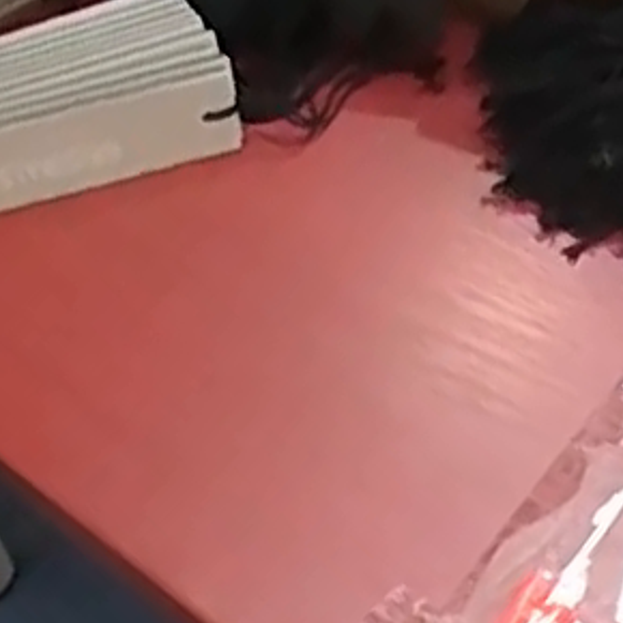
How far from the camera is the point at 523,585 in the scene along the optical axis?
329 mm

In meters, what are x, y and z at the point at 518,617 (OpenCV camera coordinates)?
(0.054, 0.080, 0.322)

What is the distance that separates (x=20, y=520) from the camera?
3.658 ft

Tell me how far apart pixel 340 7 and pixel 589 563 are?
0.24 m

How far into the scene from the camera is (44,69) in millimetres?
423

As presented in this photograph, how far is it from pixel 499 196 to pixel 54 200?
0.16m

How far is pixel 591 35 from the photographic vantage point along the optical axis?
0.42 meters

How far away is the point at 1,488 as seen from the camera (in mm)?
1089

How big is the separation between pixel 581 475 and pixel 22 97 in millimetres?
227

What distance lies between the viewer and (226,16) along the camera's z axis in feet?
1.53

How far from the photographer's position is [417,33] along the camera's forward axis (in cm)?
48.0

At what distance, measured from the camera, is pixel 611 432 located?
0.36m

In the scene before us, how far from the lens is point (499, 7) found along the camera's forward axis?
0.47m

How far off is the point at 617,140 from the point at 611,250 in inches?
1.42

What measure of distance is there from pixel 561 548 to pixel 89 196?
0.20m

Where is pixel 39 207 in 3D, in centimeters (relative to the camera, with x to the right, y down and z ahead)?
(-9.6, -3.7, 42.3)

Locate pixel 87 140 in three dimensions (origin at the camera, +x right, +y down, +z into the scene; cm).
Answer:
(-7.9, -6.0, 42.0)
